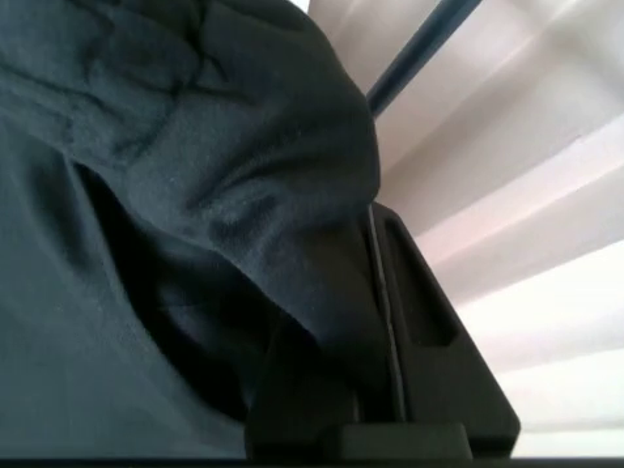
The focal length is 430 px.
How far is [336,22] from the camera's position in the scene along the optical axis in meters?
0.643

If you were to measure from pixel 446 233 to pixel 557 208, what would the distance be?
198 mm

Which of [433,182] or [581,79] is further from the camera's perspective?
[433,182]

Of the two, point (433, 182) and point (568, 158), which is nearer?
point (568, 158)

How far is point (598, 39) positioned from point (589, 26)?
0.018m

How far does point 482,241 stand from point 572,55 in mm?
320

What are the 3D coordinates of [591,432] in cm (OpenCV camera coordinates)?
(55.5, 39.4, 81.9)

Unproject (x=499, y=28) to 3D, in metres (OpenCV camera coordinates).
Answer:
(0.237, -0.262, 0.529)

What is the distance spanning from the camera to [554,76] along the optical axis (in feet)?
1.675

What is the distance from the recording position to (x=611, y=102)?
0.482m

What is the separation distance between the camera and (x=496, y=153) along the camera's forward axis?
0.613m

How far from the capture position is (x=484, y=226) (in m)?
0.696

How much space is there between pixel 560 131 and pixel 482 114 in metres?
0.108

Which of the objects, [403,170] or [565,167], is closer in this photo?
[565,167]

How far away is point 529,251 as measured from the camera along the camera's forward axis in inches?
26.28

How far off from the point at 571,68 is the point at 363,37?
278mm

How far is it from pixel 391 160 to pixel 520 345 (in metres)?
0.434

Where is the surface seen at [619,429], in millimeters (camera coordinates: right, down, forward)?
(576, 367, 772)

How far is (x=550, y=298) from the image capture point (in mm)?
695

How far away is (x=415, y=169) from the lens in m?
0.733

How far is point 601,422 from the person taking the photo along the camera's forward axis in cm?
78.9
